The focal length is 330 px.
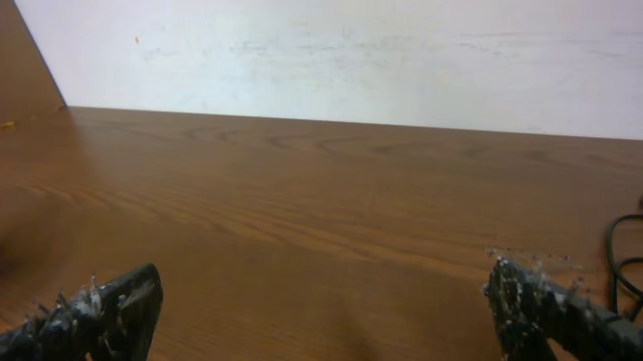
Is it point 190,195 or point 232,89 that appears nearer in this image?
point 190,195

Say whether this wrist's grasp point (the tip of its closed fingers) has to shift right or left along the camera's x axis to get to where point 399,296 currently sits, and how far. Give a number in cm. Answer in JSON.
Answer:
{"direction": "right", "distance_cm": 7.1}

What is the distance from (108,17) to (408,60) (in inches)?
25.73

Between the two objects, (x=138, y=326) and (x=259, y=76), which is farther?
(x=259, y=76)

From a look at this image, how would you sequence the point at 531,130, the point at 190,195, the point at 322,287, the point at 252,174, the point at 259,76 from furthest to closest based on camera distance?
1. the point at 259,76
2. the point at 531,130
3. the point at 252,174
4. the point at 190,195
5. the point at 322,287

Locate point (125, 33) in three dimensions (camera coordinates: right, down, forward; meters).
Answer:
(-0.426, -0.321, 0.712)

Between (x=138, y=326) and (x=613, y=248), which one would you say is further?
(x=613, y=248)

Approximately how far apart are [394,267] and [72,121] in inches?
33.08

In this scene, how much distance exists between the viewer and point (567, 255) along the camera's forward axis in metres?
0.31

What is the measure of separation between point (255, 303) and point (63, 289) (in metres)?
0.20

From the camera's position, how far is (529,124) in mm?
525

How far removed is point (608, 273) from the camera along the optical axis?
287 millimetres

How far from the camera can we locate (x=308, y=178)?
0.47 metres

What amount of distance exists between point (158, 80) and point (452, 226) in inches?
27.70

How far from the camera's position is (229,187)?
1.525 ft

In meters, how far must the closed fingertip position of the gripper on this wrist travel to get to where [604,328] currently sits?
0.06

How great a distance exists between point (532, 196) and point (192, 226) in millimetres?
413

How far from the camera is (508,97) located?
0.52m

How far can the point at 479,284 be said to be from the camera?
0.951 feet

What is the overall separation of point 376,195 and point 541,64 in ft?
1.07

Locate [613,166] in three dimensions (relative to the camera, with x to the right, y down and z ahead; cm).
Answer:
(38.9, -1.6, 42.6)

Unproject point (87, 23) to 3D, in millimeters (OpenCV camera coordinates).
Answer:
(-528, -357, 739)

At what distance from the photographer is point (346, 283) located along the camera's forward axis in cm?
30.3

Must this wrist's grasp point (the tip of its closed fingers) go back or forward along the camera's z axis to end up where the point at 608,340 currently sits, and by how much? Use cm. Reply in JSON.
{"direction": "back", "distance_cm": 3.7}

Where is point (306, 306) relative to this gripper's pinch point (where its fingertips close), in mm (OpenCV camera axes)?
(-10, 77, 191)

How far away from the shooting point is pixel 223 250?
0.35 m

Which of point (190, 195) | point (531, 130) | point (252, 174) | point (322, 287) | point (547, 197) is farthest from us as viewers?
point (531, 130)
